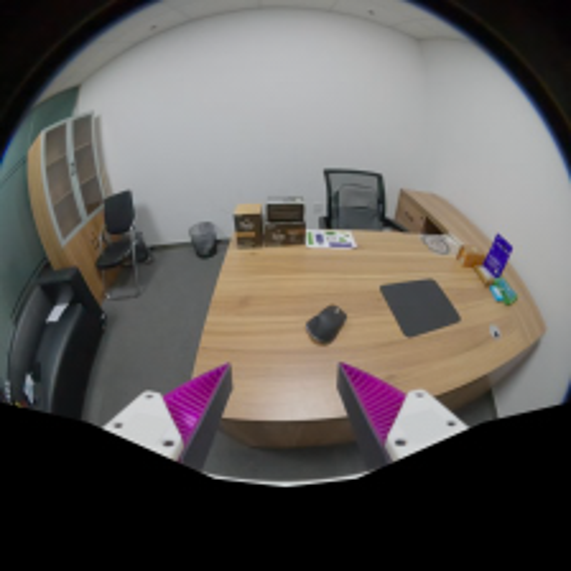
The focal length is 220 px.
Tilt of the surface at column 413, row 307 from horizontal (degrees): 0
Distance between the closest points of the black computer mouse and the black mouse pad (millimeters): 154
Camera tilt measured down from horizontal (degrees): 43
